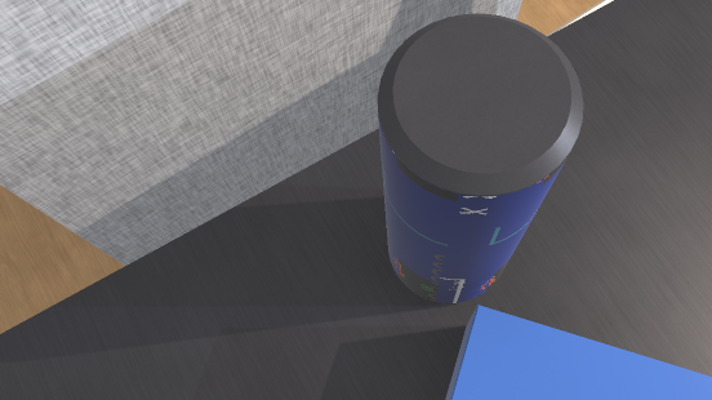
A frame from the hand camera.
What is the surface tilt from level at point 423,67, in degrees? About 0 degrees
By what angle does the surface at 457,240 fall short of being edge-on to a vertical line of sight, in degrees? About 0 degrees
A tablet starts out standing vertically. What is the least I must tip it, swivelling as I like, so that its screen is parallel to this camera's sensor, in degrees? About 68 degrees
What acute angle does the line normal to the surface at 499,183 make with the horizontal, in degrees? About 45 degrees
